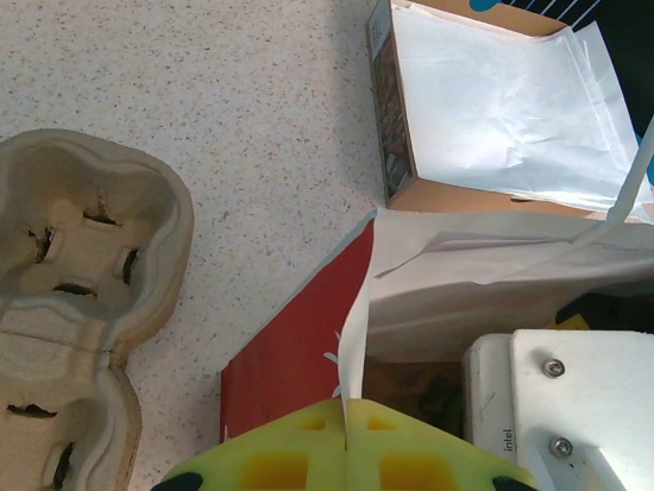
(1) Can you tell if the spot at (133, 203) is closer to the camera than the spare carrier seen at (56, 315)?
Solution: no
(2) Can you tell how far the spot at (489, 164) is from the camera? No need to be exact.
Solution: The spot at (489, 164) sits about 41 centimetres away.
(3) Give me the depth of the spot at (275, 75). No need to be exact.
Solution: That's 42 centimetres.
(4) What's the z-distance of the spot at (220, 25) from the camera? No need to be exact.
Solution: Roughly 42 centimetres.
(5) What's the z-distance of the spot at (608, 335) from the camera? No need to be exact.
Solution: It's about 12 centimetres away.
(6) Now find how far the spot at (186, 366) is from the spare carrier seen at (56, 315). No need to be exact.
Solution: Approximately 11 centimetres.
